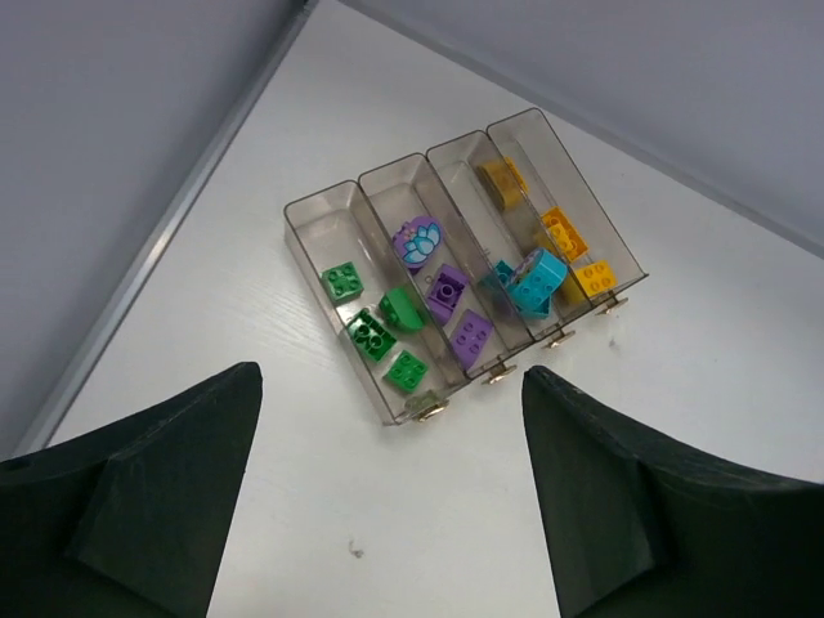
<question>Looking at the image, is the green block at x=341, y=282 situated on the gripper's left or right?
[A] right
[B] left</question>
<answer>B</answer>
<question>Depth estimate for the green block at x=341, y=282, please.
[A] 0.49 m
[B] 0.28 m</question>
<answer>A</answer>
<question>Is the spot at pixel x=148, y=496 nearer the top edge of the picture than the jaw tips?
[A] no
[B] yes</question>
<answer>A</answer>
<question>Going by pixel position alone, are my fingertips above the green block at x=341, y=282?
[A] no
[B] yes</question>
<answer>A</answer>
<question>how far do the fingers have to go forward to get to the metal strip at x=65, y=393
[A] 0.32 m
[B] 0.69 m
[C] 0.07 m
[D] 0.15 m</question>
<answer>D</answer>
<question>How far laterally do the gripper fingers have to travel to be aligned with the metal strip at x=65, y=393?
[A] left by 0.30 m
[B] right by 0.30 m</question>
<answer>A</answer>
